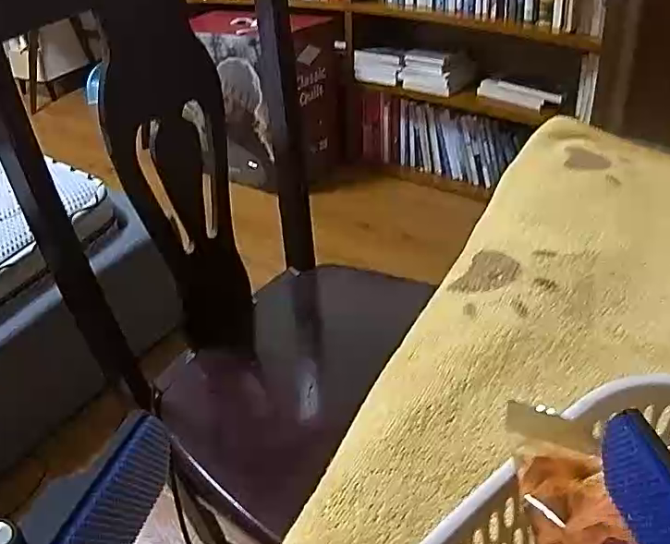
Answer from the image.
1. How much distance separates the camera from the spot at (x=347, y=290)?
The distance between the camera and the spot at (x=347, y=290) comes out to 78.9 cm.
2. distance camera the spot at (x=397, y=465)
The spot at (x=397, y=465) appears at a camera distance of 21.3 cm.
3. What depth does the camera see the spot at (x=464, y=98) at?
The spot at (x=464, y=98) has a depth from the camera of 163.8 cm.
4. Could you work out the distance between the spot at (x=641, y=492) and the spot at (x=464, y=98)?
Measured point to point, the spot at (x=641, y=492) and the spot at (x=464, y=98) are 168.5 cm apart.
